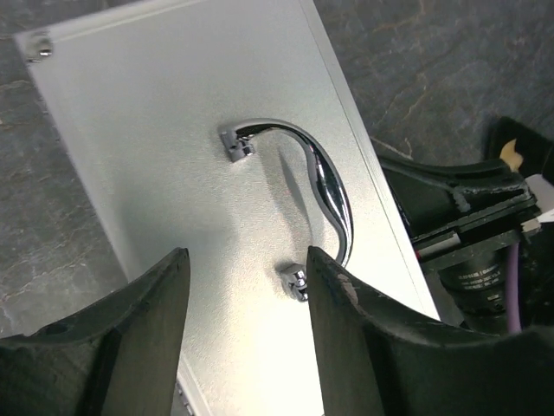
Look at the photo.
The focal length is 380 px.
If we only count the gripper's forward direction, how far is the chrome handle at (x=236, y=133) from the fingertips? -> approximately 7.0 centimetres
